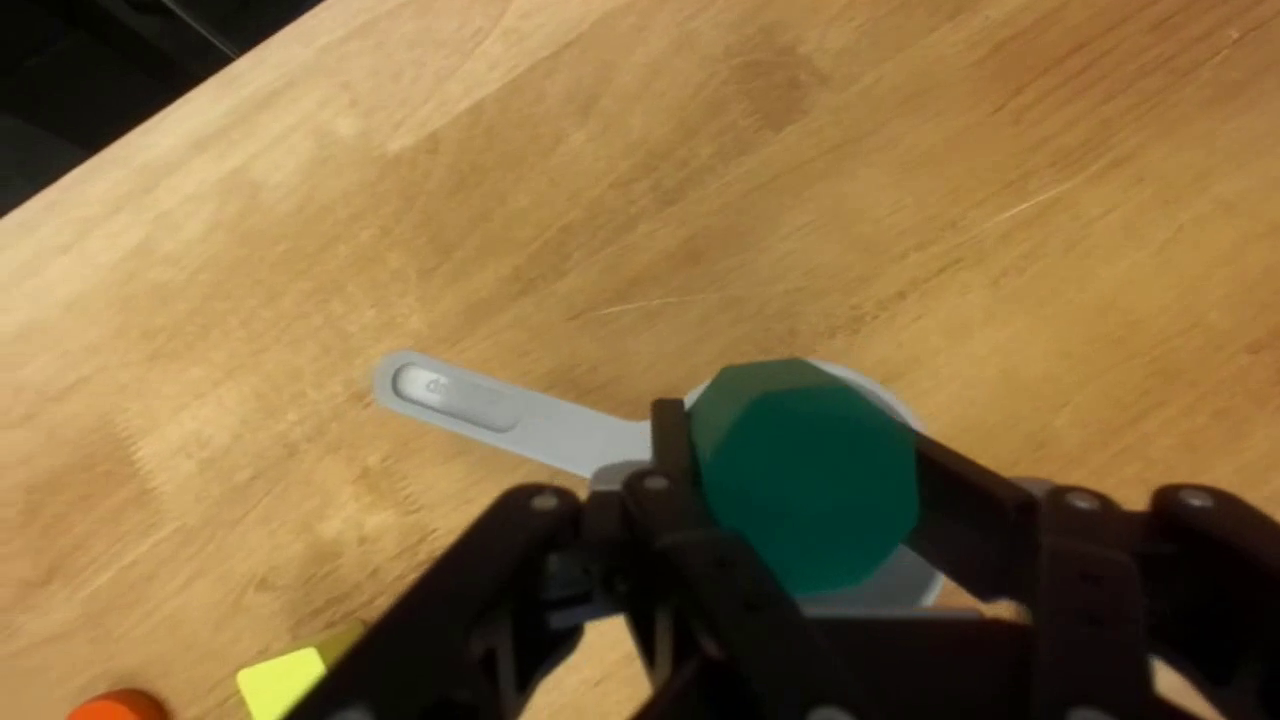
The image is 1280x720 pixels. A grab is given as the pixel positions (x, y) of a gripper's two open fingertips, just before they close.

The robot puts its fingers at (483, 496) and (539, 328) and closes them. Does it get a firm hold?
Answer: Yes

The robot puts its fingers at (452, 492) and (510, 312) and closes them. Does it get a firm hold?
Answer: Yes

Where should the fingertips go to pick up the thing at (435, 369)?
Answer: [[483, 468], [523, 350]]

